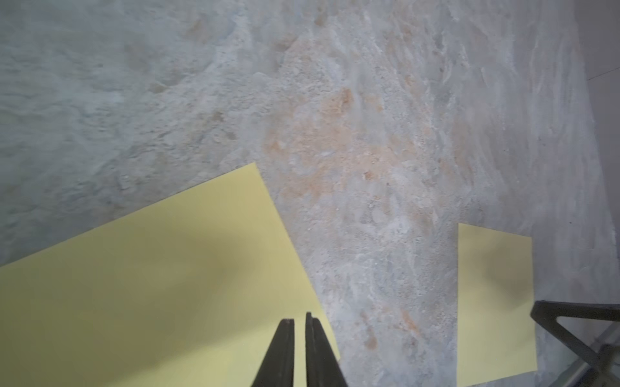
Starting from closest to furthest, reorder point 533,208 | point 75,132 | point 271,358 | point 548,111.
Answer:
1. point 271,358
2. point 75,132
3. point 533,208
4. point 548,111

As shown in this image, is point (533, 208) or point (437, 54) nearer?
point (437, 54)

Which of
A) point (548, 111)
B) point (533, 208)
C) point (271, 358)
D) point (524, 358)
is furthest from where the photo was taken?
point (548, 111)

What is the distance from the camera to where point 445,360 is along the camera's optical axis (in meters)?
0.19

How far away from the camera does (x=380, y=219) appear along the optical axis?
172mm

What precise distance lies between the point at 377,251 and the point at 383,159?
0.07 m

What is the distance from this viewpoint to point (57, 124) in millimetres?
101

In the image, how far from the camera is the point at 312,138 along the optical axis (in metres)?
0.15

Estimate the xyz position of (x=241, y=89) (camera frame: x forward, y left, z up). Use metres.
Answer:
(0.137, 0.038, 0.066)

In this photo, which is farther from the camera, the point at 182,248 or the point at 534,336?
the point at 534,336

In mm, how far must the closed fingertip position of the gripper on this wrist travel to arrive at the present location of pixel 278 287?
43

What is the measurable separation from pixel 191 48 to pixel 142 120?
0.05 metres

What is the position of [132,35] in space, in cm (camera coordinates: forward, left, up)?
(11.6, 9.1, 8.4)

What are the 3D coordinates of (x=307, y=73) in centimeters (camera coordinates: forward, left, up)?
(15.7, -0.4, 8.7)

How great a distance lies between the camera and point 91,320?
0.10 m

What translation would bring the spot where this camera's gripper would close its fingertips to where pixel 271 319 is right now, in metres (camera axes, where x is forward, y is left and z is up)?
(0.037, 0.019, -0.017)

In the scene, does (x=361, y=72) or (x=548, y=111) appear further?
(x=548, y=111)

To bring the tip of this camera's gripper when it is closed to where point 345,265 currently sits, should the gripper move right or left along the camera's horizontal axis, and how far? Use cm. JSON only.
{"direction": "right", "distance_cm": 3.1}

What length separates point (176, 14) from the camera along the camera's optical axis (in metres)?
0.13

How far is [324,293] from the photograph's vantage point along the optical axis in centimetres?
14.7

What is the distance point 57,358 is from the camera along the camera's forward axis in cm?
9.4

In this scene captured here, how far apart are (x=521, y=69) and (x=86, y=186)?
0.47 metres

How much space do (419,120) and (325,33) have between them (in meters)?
0.11

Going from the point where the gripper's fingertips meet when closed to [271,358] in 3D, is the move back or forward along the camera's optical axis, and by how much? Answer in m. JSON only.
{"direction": "back", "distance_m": 0.025}

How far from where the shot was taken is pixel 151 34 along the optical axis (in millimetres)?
120

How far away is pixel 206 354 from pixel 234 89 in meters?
0.14

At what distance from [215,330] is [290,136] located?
0.389ft
